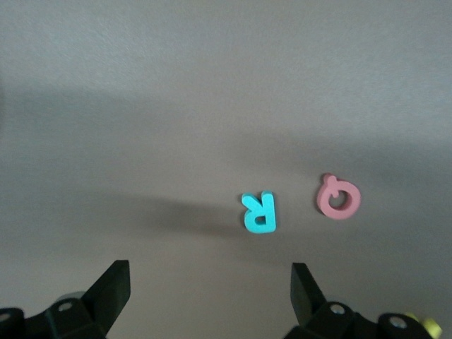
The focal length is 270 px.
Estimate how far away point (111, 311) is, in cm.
12.8
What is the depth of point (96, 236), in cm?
23.6
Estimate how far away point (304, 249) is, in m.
0.235
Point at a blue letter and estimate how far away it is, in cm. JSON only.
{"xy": [256, 211], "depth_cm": 21.9}
